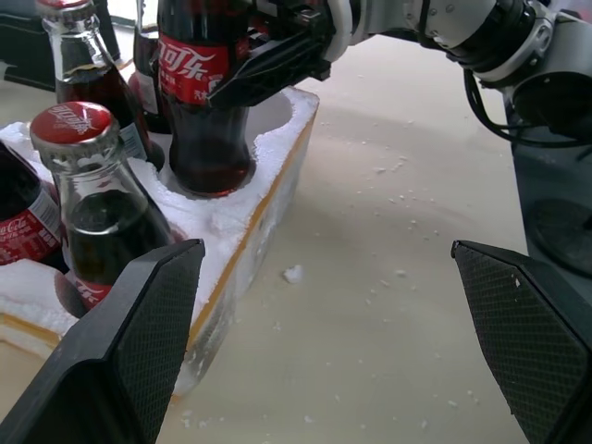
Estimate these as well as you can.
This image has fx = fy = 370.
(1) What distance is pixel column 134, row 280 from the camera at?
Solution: 7.2 cm
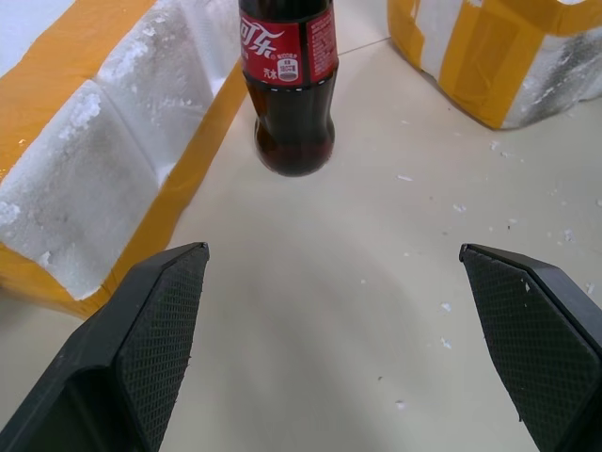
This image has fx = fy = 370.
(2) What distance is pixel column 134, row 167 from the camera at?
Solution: 18.8 cm
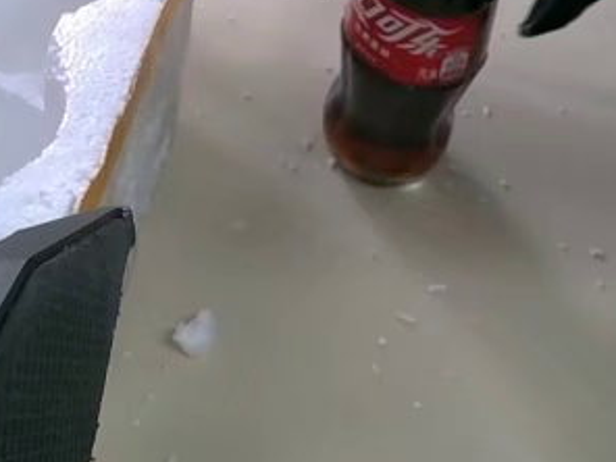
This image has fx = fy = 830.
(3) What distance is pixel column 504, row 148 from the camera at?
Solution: 36.4 cm
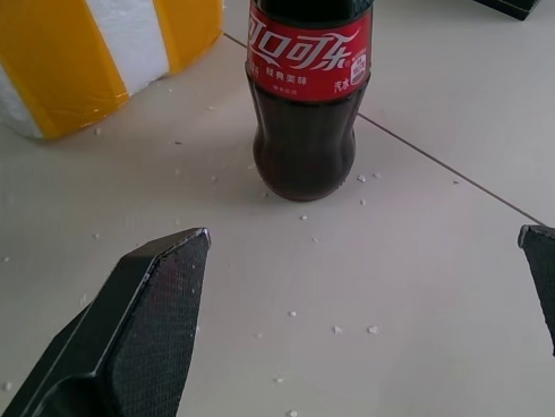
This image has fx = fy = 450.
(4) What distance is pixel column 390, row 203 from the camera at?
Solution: 23.9 cm
